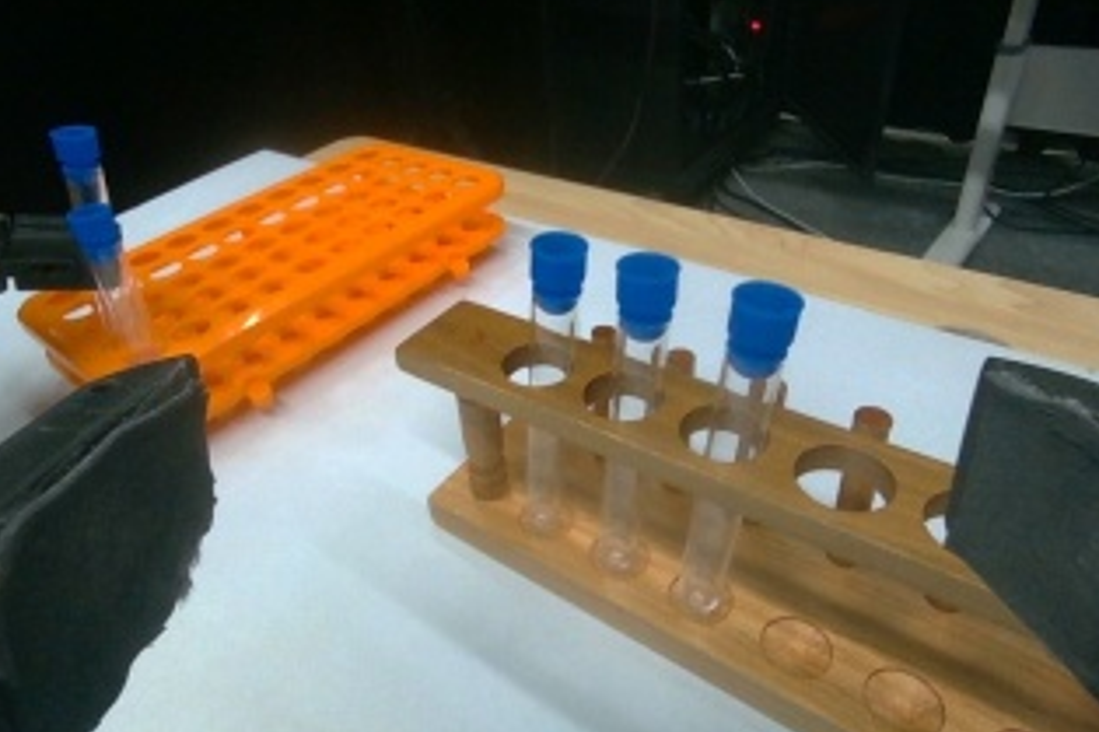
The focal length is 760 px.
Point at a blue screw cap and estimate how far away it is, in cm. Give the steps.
Position in the image: (558, 246)
Edges: (558, 232), (558, 313)
Size in the image = 313 - 232 = 81 px
True size ≈ 2.2 cm
Distance from the camera = focal length × true size / size in the image = 760 × 2.2 / 81 = 20.6 cm
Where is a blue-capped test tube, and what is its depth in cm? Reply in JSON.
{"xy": [764, 302], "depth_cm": 17.4}
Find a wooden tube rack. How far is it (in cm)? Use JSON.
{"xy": [869, 646], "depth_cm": 21.9}
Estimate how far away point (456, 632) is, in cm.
25.6
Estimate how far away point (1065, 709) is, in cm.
19.9
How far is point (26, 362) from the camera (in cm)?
42.3
